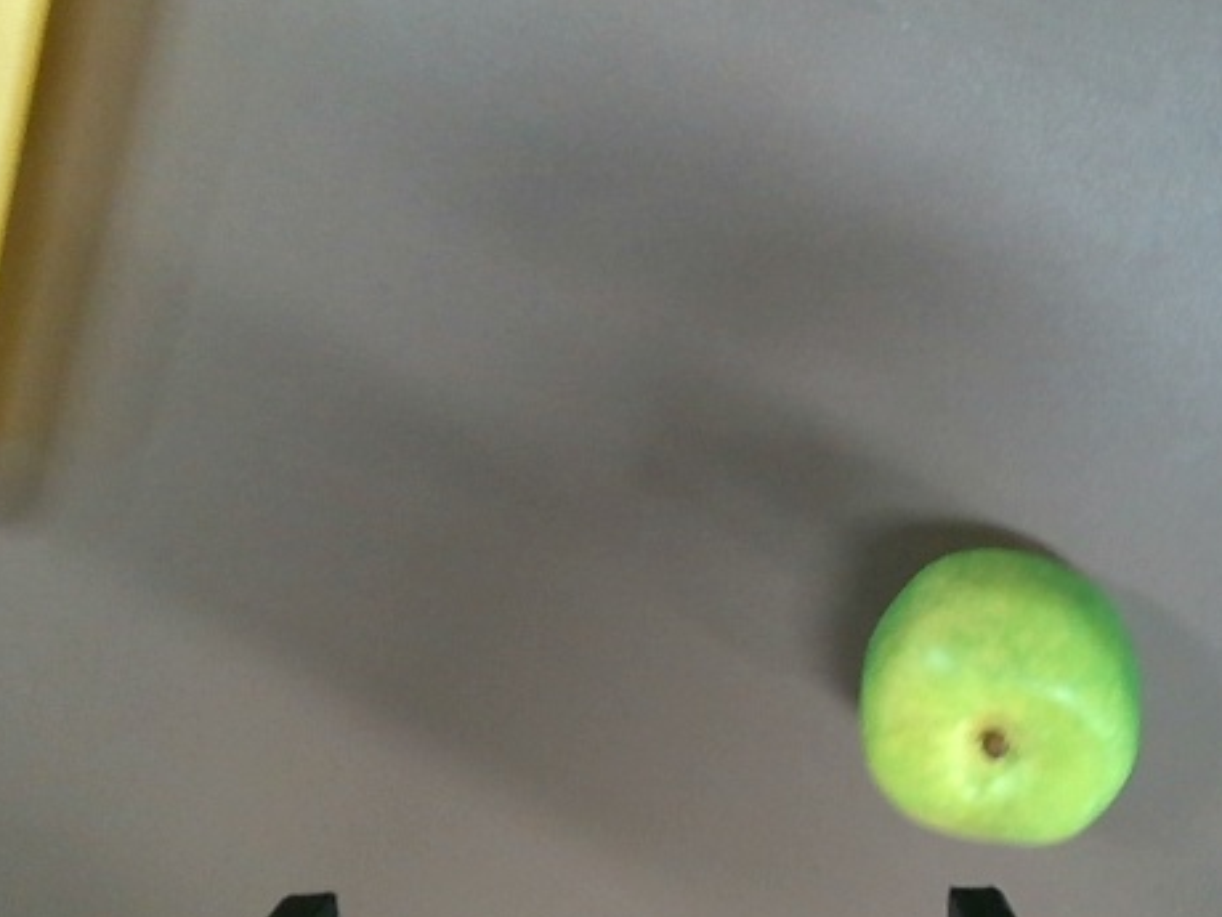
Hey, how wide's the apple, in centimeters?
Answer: 7.0
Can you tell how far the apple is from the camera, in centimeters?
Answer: 25.9
